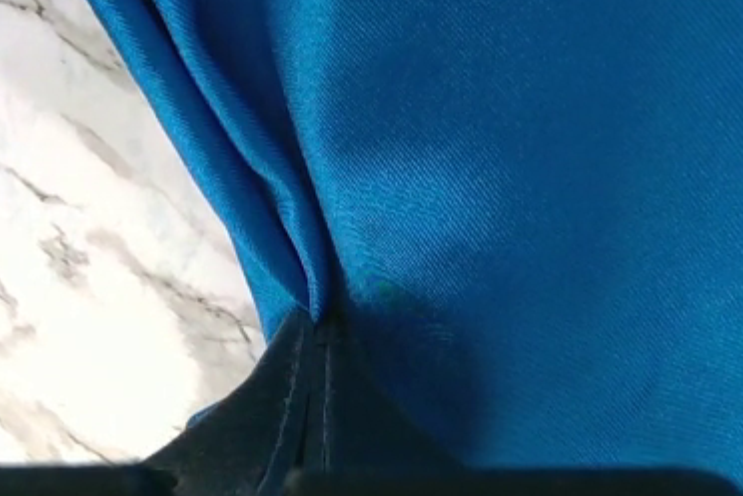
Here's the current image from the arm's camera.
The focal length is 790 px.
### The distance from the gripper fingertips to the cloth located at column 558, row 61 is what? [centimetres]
6.9

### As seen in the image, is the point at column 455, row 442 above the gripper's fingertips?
no

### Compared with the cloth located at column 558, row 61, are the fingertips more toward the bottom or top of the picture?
bottom

